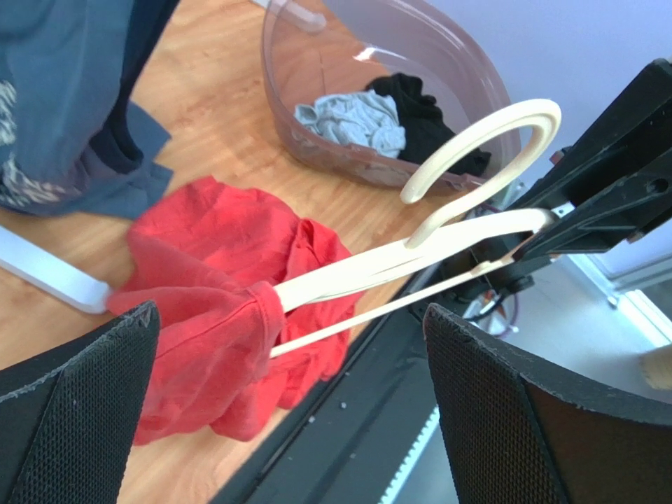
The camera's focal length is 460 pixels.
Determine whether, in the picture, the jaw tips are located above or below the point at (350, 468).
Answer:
The jaw tips appear above the point at (350, 468) in the picture.
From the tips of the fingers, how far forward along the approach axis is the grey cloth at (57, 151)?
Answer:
The grey cloth at (57, 151): 0.15 meters.
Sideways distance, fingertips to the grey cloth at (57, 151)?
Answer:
About 0.15 meters left, I think.
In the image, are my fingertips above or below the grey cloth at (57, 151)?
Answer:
In the image, the fingertips are below the grey cloth at (57, 151).
